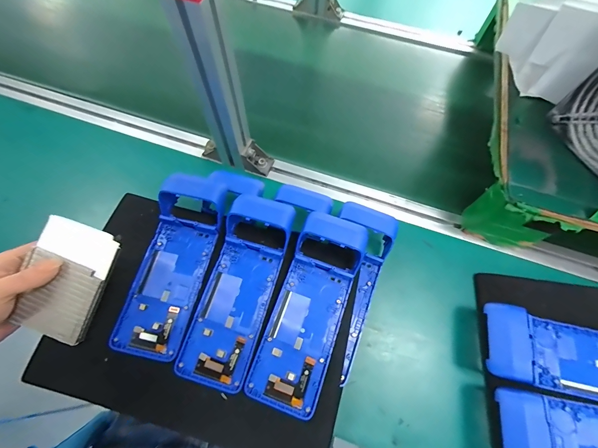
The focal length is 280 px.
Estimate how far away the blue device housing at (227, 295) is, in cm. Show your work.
Opposite edges: (270, 200), (204, 385)
Real span ≈ 23.6 cm
Apparent span = √((270 - 204)² + (385 - 200)²) = 196 px
Distance = focal length · real span / apparent span = 280 · 23.6 / 196 = 33.7 cm
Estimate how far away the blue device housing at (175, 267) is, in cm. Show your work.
Opposite edges: (201, 176), (140, 357)
Real span ≈ 23.3 cm
Apparent span = √((201 - 140)² + (357 - 176)²) = 191 px
Distance = focal length · real span / apparent span = 280 · 23.3 / 191 = 34.2 cm
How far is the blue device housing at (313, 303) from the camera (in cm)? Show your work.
Opposite edges: (339, 217), (276, 408)
Real span ≈ 23.4 cm
Apparent span = √((339 - 276)² + (408 - 217)²) = 201 px
Distance = focal length · real span / apparent span = 280 · 23.4 / 201 = 32.6 cm
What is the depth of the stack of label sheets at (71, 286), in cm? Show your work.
Opposite edges: (85, 224), (42, 334)
Real span ≈ 12.8 cm
Apparent span = √((85 - 42)² + (334 - 224)²) = 118 px
Distance = focal length · real span / apparent span = 280 · 12.8 / 118 = 30.4 cm
